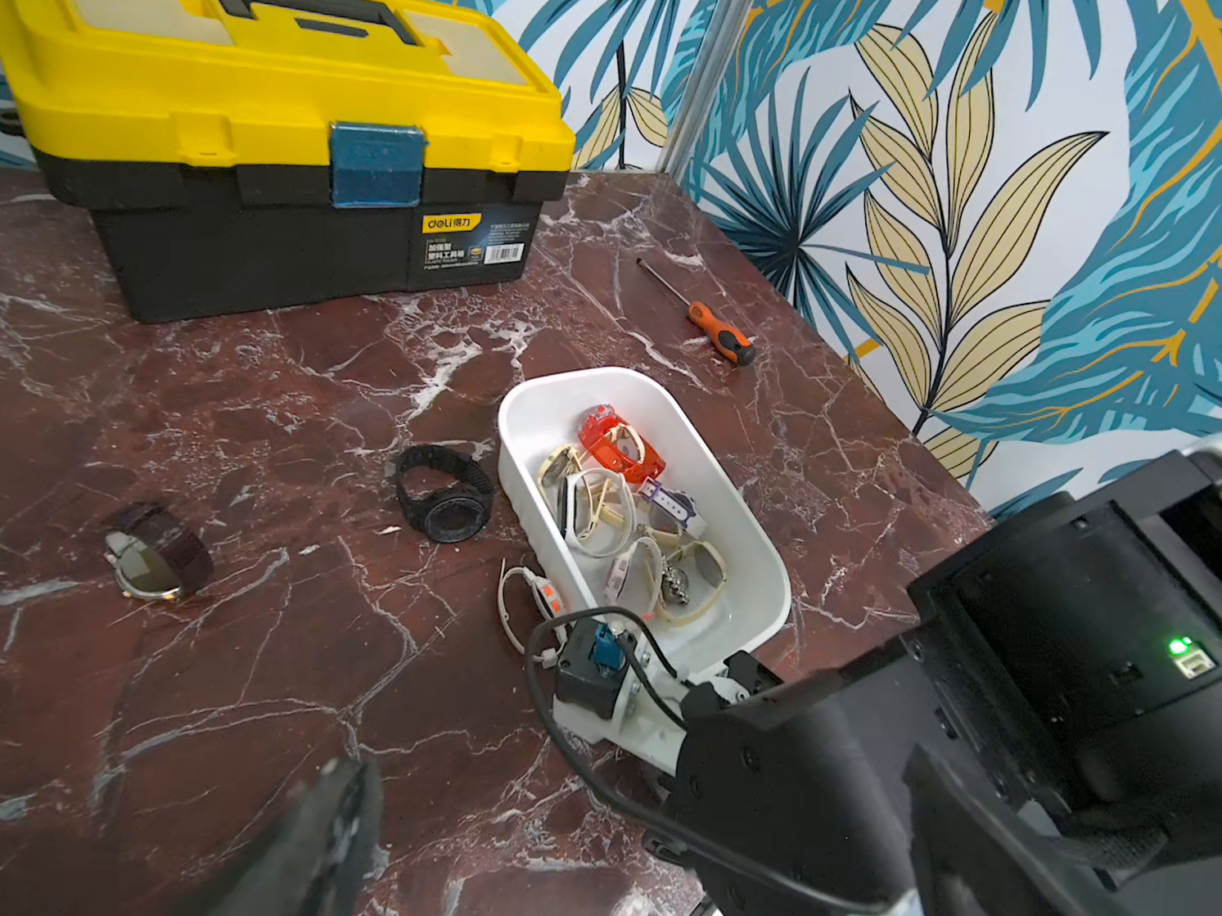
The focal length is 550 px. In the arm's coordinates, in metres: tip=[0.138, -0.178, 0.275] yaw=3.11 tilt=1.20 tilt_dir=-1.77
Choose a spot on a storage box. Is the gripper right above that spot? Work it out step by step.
Storage box: at (306, 139)
Where the gripper would land: (433, 896)
Error right in the image ≈ -0.185 m
Error up in the image ≈ 0.363 m
Image right, in the arm's axes = (cos(yaw), sin(yaw)) = (cos(3.11), sin(3.11)) = (-1.000, 0.032)
Image up, in the arm's axes = (-sin(yaw), cos(yaw)) = (-0.032, -1.000)
Move = error right · image right + error up · image up = -0.185 · (-1.000, 0.032) + 0.363 · (-0.032, -1.000) = (0.173, -0.369) m
Target = tip + move = (0.138, -0.178) + (0.173, -0.369) = (0.311, -0.547) m
Distance to move = √(0.173² + (-0.369)²) = 0.408 m
Lined up (within 0.02 m)? 0.408 ≥ 0.02, so no
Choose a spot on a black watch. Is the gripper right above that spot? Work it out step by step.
Black watch: at (448, 515)
Where the gripper would land: (433, 896)
Error right in the image ≈ -0.040 m (as if seen from straight overhead; perspective puts the point's pixel right of the landing spot)
Error up in the image ≈ 0.197 m
Image right, in the arm's axes = (cos(yaw), sin(yaw)) = (cos(3.11), sin(3.11)) = (-1.000, 0.032)
Image up, in the arm's axes = (-sin(yaw), cos(yaw)) = (-0.032, -1.000)
Move = error right · image right + error up · image up = -0.040 · (-1.000, 0.032) + 0.197 · (-0.032, -1.000) = (0.034, -0.198) m
Target = tip + move = (0.138, -0.178) + (0.034, -0.198) = (0.172, -0.376) m
Distance to move = √(0.034² + (-0.198)²) = 0.201 m
Lined up (within 0.02 m)? 0.201 ≥ 0.02, so no
